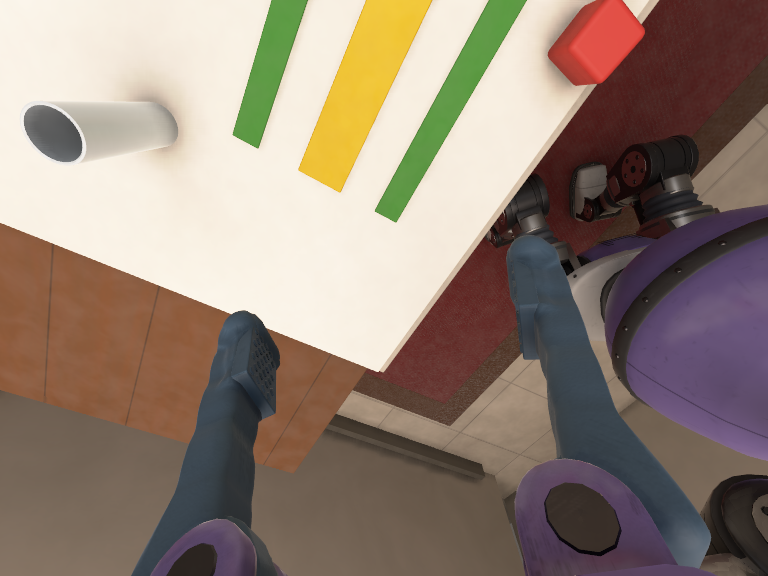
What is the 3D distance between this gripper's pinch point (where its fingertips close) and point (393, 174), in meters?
0.286

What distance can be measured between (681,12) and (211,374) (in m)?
1.483

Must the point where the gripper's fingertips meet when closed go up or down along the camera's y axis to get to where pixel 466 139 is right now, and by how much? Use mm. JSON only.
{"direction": "up", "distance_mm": 175}

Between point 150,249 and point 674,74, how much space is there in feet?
4.857

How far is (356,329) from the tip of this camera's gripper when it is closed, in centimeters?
36.8

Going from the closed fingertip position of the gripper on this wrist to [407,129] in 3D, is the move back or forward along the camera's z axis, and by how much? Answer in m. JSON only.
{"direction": "forward", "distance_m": 0.225}

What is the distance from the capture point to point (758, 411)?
14.32 inches

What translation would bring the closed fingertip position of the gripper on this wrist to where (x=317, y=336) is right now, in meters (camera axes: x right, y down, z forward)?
(-0.103, 0.069, 0.366)

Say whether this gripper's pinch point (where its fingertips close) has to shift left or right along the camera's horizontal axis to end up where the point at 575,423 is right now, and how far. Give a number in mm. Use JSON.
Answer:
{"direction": "right", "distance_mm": 36}

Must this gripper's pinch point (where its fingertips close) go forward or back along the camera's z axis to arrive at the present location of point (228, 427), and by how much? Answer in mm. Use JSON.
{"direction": "back", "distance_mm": 47}

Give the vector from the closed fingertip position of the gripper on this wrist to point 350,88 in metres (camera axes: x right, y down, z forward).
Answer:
(-0.035, -0.215, 0.202)

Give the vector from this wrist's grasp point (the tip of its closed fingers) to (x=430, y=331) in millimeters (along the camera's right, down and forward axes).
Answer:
(215, 195, 1353)

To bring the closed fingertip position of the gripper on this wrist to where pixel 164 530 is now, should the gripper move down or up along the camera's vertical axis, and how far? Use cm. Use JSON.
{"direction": "down", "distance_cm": 4.3}

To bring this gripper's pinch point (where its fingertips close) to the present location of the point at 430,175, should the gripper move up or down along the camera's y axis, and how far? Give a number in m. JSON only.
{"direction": "up", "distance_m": 0.141}

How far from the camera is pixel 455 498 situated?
5.910ft

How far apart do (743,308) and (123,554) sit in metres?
1.619

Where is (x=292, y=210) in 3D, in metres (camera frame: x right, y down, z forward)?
(-0.114, -0.097, 0.403)

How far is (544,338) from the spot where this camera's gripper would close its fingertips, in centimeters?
6.7

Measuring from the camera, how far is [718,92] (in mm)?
1032

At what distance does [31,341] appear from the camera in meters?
0.528
